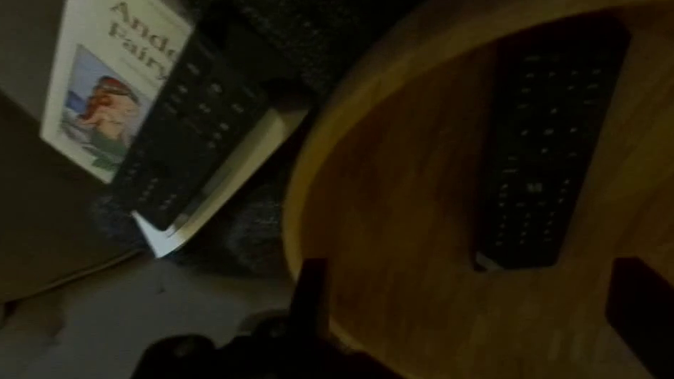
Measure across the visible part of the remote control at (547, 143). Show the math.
True span ≈ 5.4 cm
Edges: (488, 129), (592, 155)
Span in the image = √((592 − 488)² + (155 − 129)²) = 107 px
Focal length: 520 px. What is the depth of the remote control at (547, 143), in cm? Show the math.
Distance = focal length × true span ÷ span in the image = 520 × 5.4 ÷ 107 = 26.2 cm
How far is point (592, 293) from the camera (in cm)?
32.3
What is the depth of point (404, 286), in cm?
32.2
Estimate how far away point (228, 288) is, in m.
0.48
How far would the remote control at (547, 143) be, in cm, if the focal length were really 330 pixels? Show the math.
Distance = focal length × true span ÷ span in the image = 330 × 5.4 ÷ 107 = 16.7 cm
